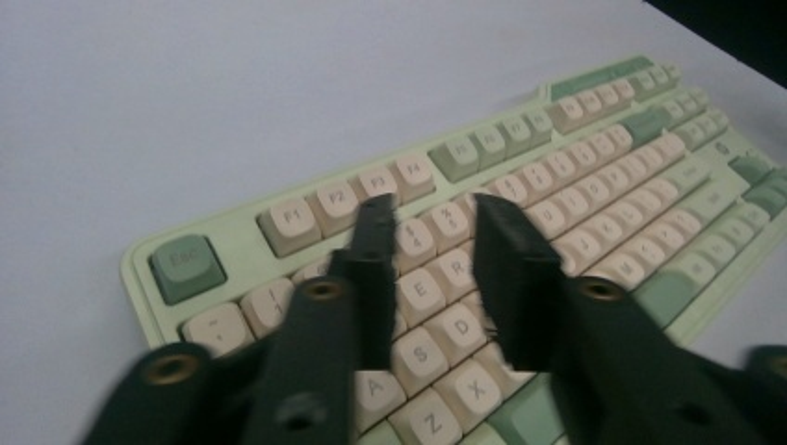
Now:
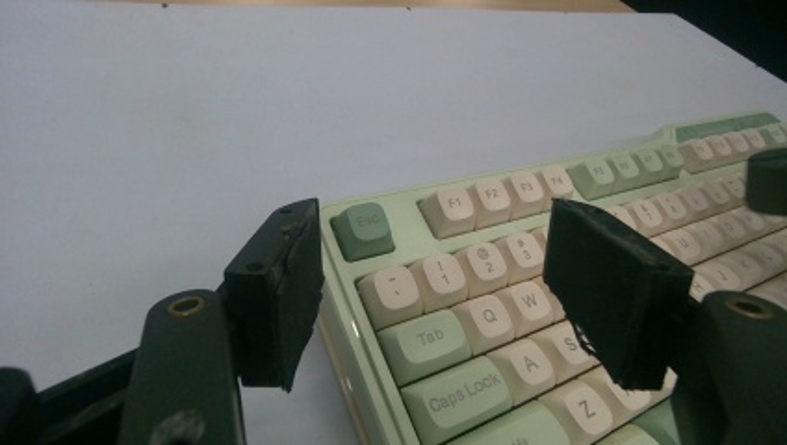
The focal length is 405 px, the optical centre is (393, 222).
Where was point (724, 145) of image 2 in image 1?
[594, 100]
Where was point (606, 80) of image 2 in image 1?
[493, 34]
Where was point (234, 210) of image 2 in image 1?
[55, 251]
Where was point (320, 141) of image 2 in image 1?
[164, 149]
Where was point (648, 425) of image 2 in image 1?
[498, 421]
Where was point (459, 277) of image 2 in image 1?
hidden
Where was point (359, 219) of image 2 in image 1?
[173, 258]
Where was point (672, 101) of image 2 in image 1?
[561, 49]
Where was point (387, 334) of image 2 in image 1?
hidden
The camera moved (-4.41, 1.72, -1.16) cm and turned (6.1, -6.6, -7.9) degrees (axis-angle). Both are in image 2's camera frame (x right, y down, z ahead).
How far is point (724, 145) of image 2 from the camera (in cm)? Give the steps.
Same point in image 1: (594, 100)
Lens distortion: small
Corrected for the turn = (594, 100) rotated by (-6.1, 6.6, 7.9) degrees = (663, 172)
Disparity in x = 663 - 724 = -61 px
Pixels from centre = 663 - 393 = 270 px
Depth = (focal length · move right - pixels from centre · move ahead) / disparity = (405 · (-4.41) - 270 · (-1.16)) / (-61) = (-1786.05 - (-313.2)) / (-61) = -1472.85 / (-61) = 24.1 cm
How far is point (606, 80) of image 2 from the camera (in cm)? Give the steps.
Same point in image 1: (493, 34)
Lens distortion: small
Corrected for the turn = (493, 34) rotated by (-6.1, 6.6, 7.9) degrees = (561, 96)
Disparity in x = 561 - 606 = -45 px
Pixels from centre = 561 - 393 = 168 px
Depth = (focal length · move right - pixels from centre · move ahead) / disparity = (405 · (-4.41) - 168 · (-1.16)) / (-45) = (-1786.05 - (-194.88)) / (-45) = -1591.17 / (-45) = 35.4 cm
